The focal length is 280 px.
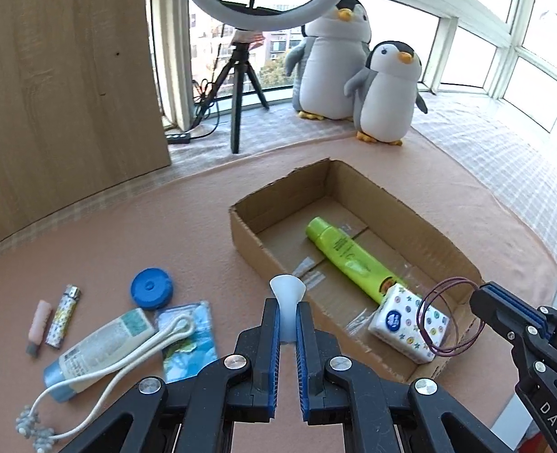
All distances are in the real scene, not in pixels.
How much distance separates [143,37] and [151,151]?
0.620 feet

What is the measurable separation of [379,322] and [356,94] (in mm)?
448

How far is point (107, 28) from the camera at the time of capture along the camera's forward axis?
263 millimetres

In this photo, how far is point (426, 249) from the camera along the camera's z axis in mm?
306

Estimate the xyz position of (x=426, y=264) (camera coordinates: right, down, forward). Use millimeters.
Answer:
(185, 47, 310)

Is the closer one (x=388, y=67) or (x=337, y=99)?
(x=388, y=67)

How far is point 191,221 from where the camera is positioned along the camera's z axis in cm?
36.1

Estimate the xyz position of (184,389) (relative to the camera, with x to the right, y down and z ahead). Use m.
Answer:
(-0.028, 0.047, 0.067)

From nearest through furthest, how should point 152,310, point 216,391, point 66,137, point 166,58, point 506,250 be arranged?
point 216,391
point 152,310
point 66,137
point 506,250
point 166,58

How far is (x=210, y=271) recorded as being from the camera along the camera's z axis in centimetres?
31.3

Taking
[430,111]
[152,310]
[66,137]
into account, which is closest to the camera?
[152,310]

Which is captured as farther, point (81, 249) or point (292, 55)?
point (292, 55)

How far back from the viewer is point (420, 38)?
707mm

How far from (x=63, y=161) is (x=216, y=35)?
36.9 centimetres

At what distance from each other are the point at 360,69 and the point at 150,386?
60.5 cm

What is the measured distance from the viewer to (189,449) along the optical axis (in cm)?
4.1

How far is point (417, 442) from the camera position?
4.6cm

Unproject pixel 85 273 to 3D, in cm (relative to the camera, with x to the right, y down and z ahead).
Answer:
(-25.3, 5.9, 29.4)

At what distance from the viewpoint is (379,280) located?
0.948 feet

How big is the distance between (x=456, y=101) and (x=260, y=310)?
43.28 inches

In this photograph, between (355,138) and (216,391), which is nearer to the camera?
(216,391)

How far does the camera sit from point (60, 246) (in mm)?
318
